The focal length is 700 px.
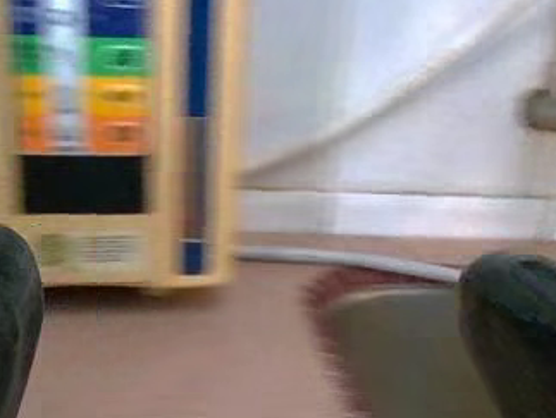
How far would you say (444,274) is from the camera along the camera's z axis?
1.630 ft

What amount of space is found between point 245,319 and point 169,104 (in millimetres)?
132

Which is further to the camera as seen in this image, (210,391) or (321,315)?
(321,315)

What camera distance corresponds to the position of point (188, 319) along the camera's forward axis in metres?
0.394

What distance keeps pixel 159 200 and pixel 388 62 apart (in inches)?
9.72

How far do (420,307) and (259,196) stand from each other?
0.147m

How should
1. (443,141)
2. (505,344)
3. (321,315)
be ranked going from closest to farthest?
(505,344) → (321,315) → (443,141)

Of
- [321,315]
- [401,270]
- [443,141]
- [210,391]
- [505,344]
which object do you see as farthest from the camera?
[443,141]

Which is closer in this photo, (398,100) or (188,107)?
(188,107)

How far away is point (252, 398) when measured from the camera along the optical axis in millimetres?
321

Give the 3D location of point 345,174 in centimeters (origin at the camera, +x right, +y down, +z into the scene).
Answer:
(5.2, -2.6, 55.3)

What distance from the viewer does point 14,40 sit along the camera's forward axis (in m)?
0.327

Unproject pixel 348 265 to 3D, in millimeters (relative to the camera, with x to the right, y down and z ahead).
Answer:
(49, 41, 494)

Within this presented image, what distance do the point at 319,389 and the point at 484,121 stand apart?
0.309m

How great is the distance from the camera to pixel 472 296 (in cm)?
10.3

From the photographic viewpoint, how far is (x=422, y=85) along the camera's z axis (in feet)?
1.784

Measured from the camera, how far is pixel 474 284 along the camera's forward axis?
0.103 meters

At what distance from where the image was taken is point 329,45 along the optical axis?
0.525 m

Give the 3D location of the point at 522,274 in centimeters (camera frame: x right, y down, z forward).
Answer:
(3.2, 0.9, 9.5)

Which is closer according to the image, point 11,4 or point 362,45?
point 11,4

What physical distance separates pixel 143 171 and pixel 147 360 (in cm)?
9.8

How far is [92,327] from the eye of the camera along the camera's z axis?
37.0cm

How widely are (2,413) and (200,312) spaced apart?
0.326m
